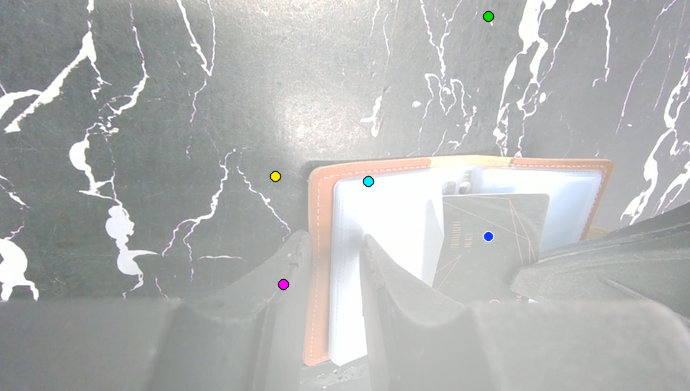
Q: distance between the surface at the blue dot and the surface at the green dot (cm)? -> About 9.4 cm.
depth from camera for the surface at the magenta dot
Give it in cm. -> About 9.0 cm.
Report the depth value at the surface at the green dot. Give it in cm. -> About 14.1 cm.
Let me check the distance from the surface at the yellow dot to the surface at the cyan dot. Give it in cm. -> About 3.7 cm.
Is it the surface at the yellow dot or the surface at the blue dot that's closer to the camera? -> The surface at the yellow dot.
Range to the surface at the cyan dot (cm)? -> About 14.2 cm.
